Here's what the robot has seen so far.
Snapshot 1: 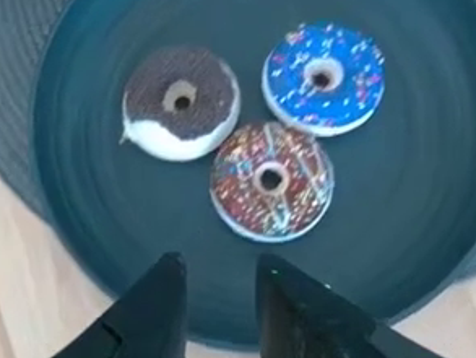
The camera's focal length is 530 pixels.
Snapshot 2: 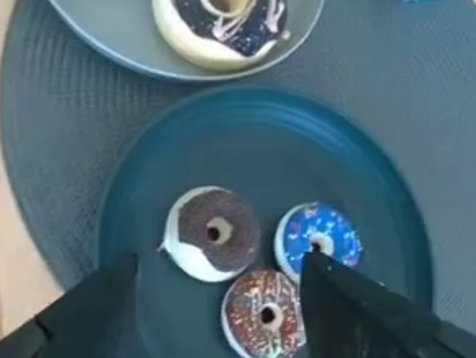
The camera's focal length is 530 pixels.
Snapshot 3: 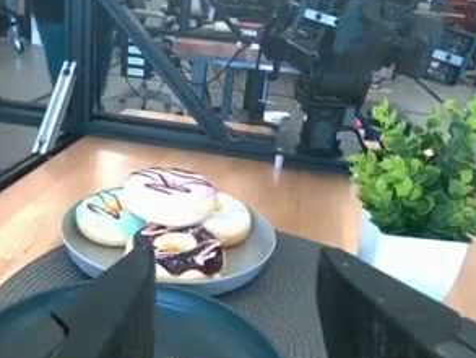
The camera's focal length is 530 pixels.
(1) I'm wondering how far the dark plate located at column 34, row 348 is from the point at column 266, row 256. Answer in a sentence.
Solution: The 3D distance between the point at column 266, row 256 and the dark plate located at column 34, row 348 comes to 40.7 cm.
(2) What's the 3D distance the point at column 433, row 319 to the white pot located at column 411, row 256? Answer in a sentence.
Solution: Going straight from the point at column 433, row 319 to the white pot located at column 411, row 256 covers 35.0 cm.
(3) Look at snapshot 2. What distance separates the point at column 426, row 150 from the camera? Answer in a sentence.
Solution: The point at column 426, row 150 is at a depth of 36.7 cm.
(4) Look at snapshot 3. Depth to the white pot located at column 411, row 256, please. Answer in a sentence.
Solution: The white pot located at column 411, row 256 sits 41.3 cm from the camera.
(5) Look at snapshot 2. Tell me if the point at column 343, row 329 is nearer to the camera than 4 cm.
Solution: No.
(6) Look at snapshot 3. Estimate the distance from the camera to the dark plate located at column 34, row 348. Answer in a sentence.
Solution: The distance from the camera to the dark plate located at column 34, row 348 is 6.3 cm.
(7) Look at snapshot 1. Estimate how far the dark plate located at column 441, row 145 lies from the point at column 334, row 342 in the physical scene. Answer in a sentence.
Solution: The 3D distance between the point at column 334, row 342 and the dark plate located at column 441, row 145 comes to 17.3 cm.
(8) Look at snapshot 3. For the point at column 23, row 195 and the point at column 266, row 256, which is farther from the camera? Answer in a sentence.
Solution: Ranking the point at column 23, row 195 and the point at column 266, row 256 by depth, the farther comes out as the point at column 23, row 195.
